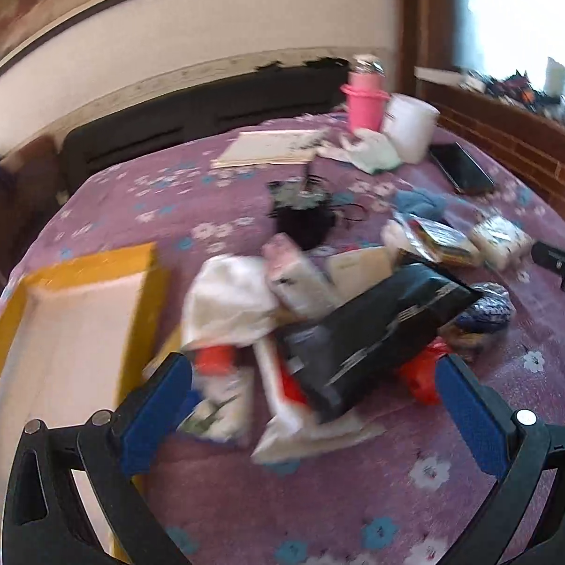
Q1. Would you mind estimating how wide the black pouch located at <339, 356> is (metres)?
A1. 0.047 metres

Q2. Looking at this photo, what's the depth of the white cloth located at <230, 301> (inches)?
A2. 7.2 inches

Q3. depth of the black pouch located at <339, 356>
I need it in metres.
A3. 0.143 metres

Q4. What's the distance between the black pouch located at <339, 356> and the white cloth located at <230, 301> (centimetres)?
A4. 8.2 centimetres

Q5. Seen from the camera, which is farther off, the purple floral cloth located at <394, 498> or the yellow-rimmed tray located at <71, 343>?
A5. the yellow-rimmed tray

